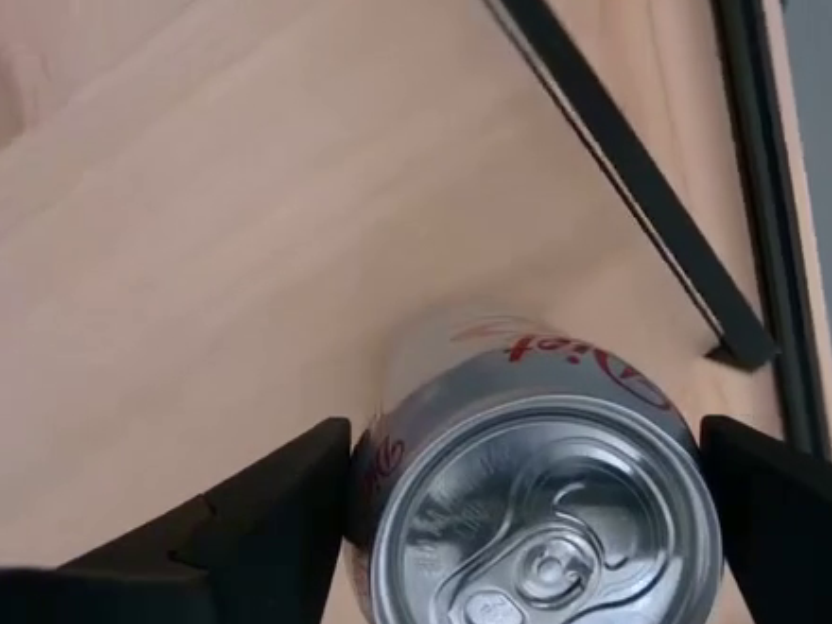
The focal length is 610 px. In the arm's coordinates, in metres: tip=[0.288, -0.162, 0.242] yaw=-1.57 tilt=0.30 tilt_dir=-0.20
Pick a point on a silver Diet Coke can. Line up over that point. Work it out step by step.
Silver Diet Coke can: pixel (536, 502)
Spot straight below the gripper: (534, 439)
Error right in the picture ≈ -0.002 m
Error up in the picture ≈ -0.005 m
Picture right, in the arm's axes = (cos(yaw), sin(yaw)) = (cos(-1.57), sin(-1.57)) = (0.001, -1.000)
Picture up, in the arm's axes = (-sin(yaw), cos(yaw)) = (1.000, 0.001)
Move = error right × picture right + error up × picture up = -0.002 × (0.001, -1.000) + (-0.005) × (1.000, 0.001) = (-0.005, 0.002) m
Target = tip + move = (0.288, -0.162) + (-0.005, 0.002) = (0.283, -0.160) m
Distance to move = √((-0.005)² + 0.002²) = 0.005 m
Lined up to begin with (within 0.02 m)? 0.005 < 0.02, so yes
